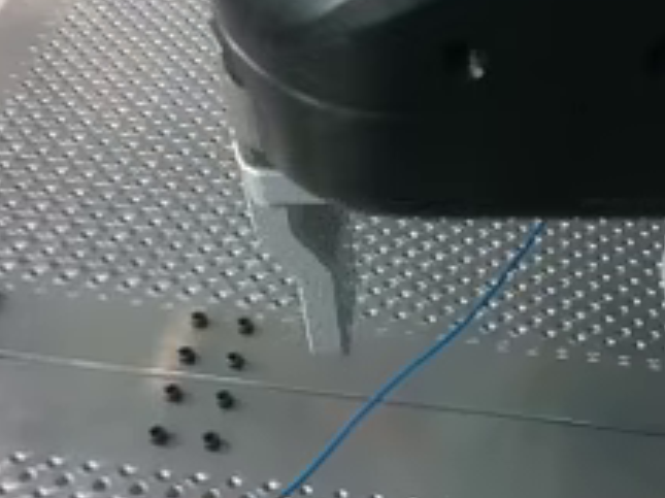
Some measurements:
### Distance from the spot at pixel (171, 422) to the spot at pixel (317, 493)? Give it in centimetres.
9.8 cm.

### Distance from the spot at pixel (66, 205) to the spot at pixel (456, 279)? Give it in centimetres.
28.1 cm.

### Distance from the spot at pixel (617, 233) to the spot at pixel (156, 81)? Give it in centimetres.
39.5 cm.

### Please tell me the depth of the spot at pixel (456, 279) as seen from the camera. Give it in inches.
25.5 in.

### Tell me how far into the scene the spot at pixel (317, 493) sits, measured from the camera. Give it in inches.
20.7 in.

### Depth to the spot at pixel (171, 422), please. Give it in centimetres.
56.0 cm.

